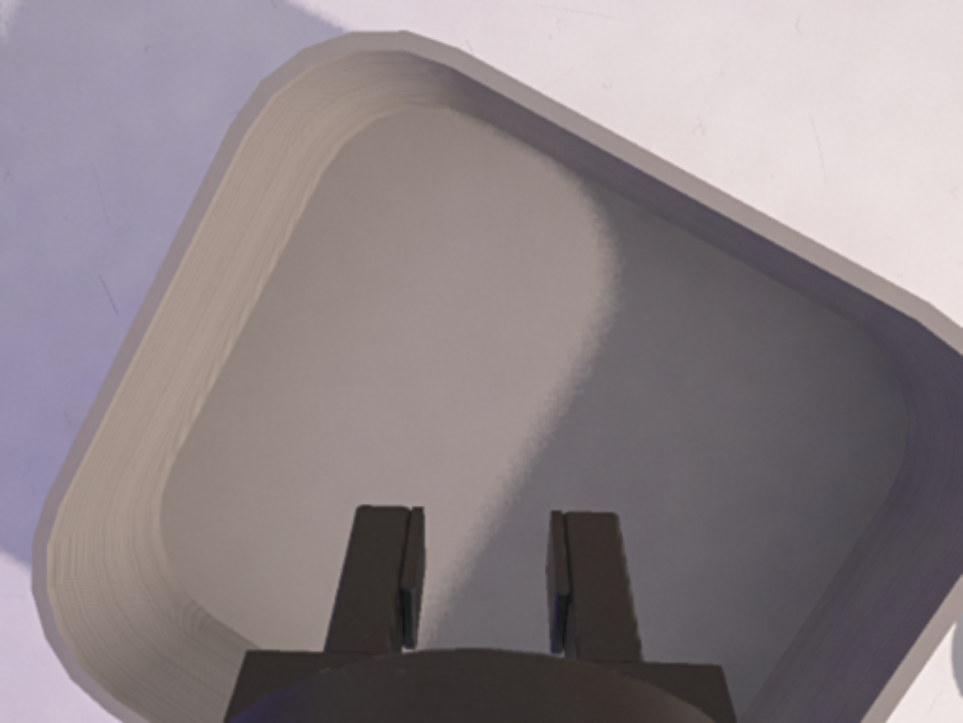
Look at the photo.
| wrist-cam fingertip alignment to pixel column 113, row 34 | 17.5 centimetres to the left, 5.2 centimetres up. |
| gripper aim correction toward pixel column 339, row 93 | 5.9 centimetres to the left, 4.5 centimetres up. |
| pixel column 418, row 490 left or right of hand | Left. |
